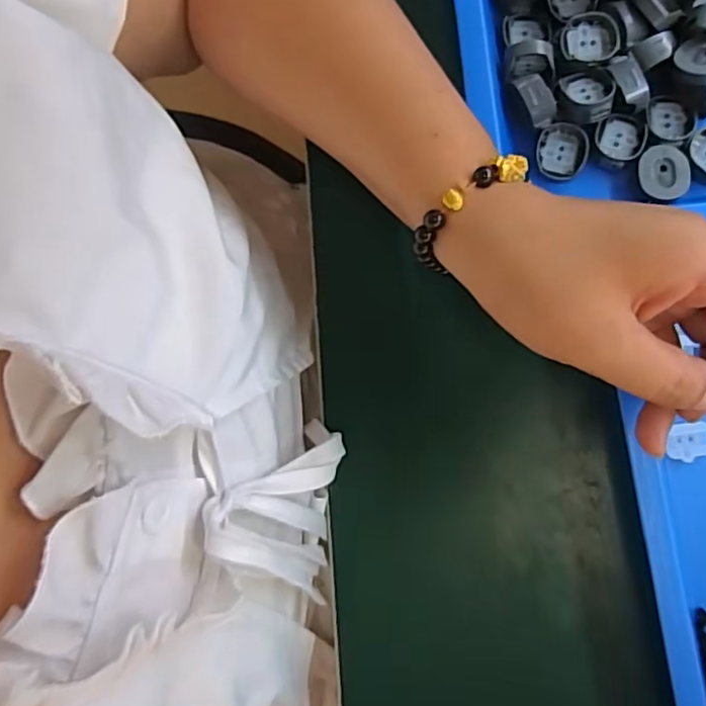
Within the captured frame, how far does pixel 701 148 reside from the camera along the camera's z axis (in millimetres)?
282

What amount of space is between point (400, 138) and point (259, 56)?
0.251 ft

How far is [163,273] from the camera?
0.804 feet

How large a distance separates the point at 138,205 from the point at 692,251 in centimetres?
19.7

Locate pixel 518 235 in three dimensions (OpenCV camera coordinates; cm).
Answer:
(5.7, -4.1, 20.0)

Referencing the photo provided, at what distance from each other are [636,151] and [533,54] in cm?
7.1

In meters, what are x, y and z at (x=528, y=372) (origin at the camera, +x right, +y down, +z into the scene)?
(0.103, 0.008, 0.351)

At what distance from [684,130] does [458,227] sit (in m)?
0.16

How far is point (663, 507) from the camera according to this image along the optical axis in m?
0.28

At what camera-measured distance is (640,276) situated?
19.3 cm

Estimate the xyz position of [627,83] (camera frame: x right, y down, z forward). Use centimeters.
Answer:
(13.5, -13.3, 27.3)

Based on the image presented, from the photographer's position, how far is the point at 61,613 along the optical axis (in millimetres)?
210

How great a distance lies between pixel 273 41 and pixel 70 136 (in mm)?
91

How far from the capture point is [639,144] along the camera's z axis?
0.29 metres

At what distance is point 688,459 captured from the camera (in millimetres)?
278

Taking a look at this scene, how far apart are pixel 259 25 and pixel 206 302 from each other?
4.73 inches

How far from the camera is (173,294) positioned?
0.25 m

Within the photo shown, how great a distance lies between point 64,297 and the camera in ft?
0.71
